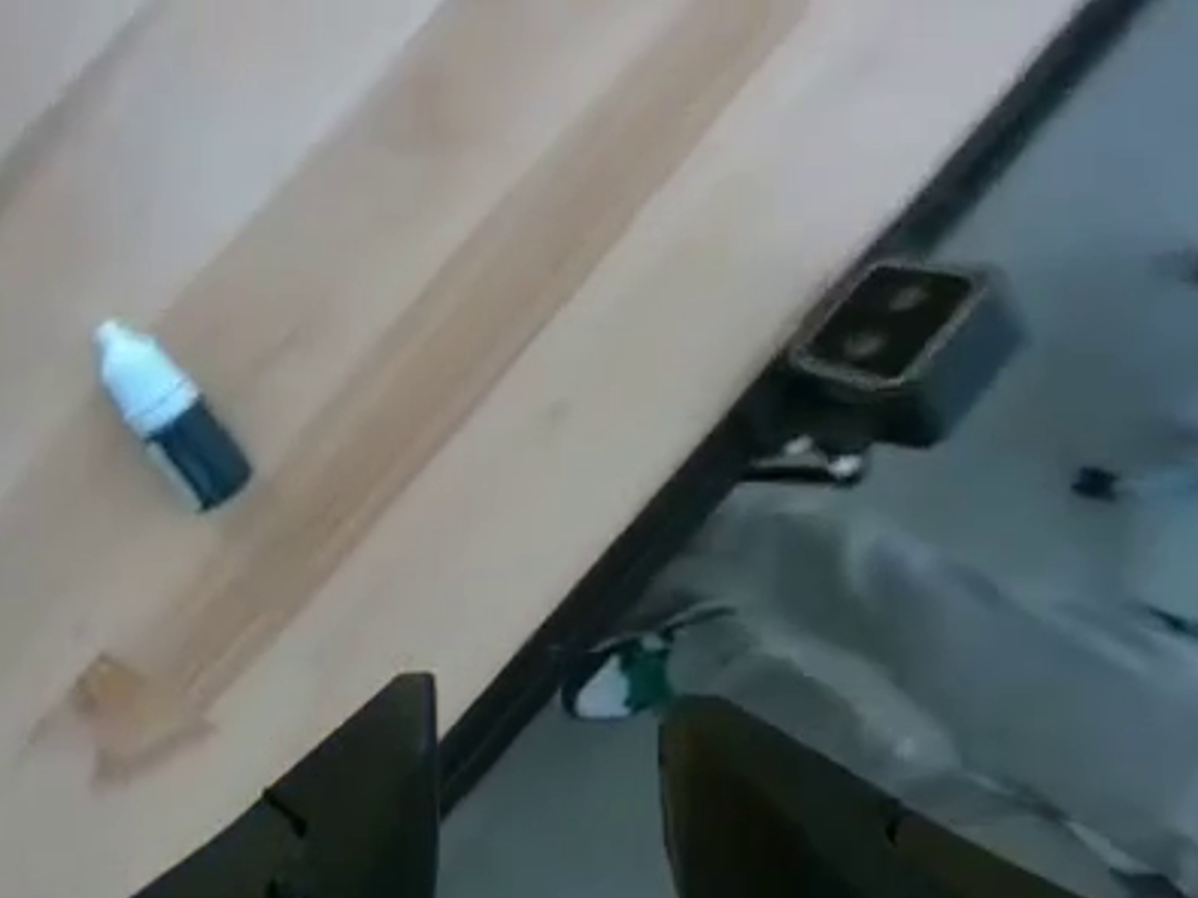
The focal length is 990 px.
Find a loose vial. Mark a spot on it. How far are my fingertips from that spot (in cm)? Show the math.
Where the fingertips would meet: at (563, 724), depth: about 11.0 cm
Loose vial: at (174, 423), depth: about 22.9 cm
Ahead = object depth - fingertip depth = 22.9 - 11.0 = 11.9 cm
Right of the fingertips: about -8.0 cm
Down from the fingertips: about -4.9 cm
Distance = sqrt(ahead^2 + right^2 + down^2) = sqrt(11.9^2 + (-8.0)^2 + (-4.9)^2) = 15.2 cm
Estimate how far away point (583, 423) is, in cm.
28.7
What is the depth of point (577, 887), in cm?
147.0
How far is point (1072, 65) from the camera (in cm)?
31.0
